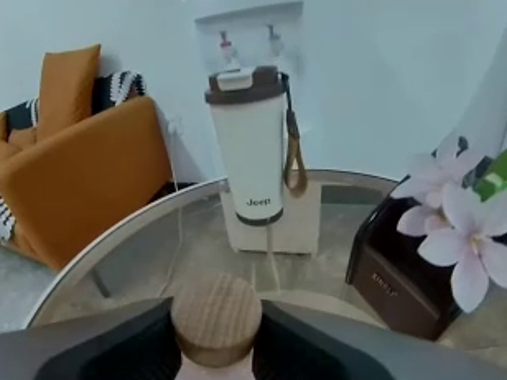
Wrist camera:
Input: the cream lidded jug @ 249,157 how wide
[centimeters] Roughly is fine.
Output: 7 cm
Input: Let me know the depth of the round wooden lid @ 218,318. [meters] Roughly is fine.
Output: 0.09 m
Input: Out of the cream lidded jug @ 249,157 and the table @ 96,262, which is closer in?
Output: The cream lidded jug
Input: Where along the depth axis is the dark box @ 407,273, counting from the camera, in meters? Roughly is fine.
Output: 0.15 m
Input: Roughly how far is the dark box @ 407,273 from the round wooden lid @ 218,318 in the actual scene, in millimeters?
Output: 147 mm
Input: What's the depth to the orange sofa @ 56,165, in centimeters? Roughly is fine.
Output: 61 cm
